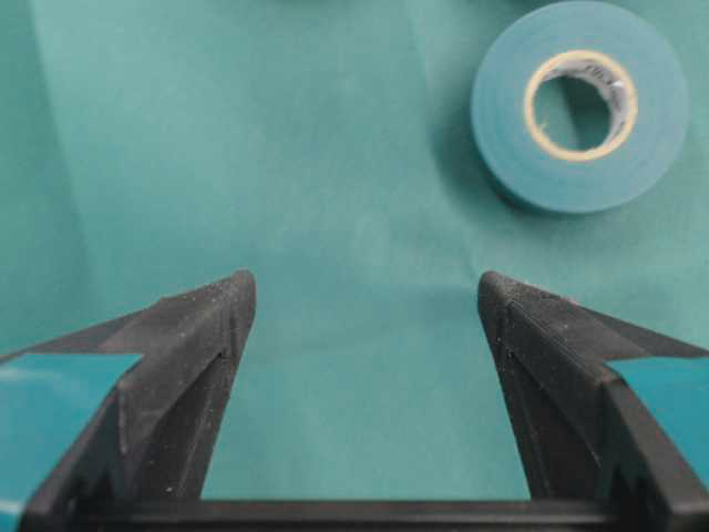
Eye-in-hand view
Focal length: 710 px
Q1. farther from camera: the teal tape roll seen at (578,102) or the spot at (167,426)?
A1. teal tape roll seen at (578,102)

